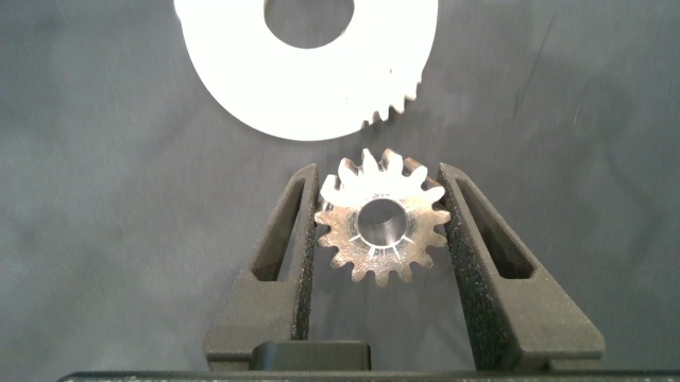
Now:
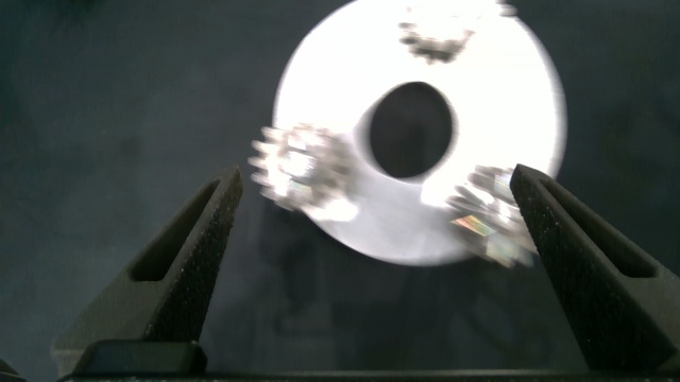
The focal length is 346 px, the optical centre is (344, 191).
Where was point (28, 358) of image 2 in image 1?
out of view
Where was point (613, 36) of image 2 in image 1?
out of view
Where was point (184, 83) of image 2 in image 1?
out of view
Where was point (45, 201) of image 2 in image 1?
out of view
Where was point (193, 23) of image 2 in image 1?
out of view
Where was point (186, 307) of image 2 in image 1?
on the gripper
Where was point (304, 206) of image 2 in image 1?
moved
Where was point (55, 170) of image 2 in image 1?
out of view
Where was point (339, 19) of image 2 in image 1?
out of view
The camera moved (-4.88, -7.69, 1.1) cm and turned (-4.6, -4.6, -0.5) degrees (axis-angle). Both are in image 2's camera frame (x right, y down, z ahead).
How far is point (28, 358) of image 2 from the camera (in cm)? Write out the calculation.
Match in image 1: out of view, so can't triangulate
Depth ≈ 22.7 cm
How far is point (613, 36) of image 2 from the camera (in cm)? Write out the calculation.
Match in image 1: out of view, so can't triangulate
Depth ≈ 16.1 cm
